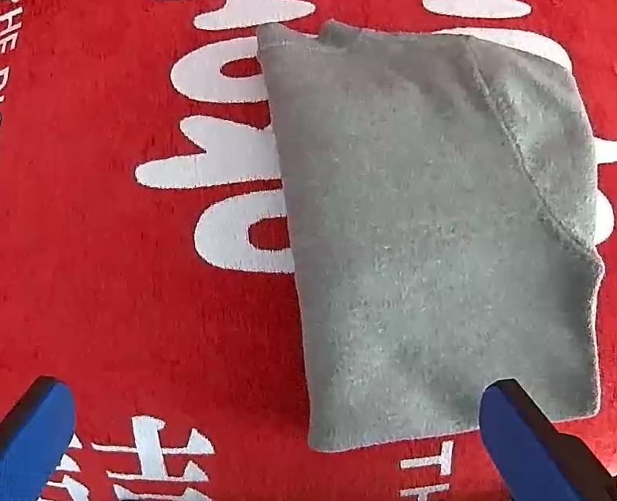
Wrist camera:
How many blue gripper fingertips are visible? Two fingertips
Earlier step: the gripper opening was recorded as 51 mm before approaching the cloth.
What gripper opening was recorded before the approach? The recorded gripper opening was 51 mm.
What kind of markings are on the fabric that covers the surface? It has large white lettering and characters printed on it.
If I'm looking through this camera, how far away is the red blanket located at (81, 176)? 12.6 inches
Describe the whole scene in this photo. A grey garment lies folded on a red cloth with white lettering and characters. Two blue-and-black gripper fingers reach in from the bottom left and bottom right.
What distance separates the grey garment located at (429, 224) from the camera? 11.0 inches
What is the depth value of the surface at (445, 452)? 11.4 inches
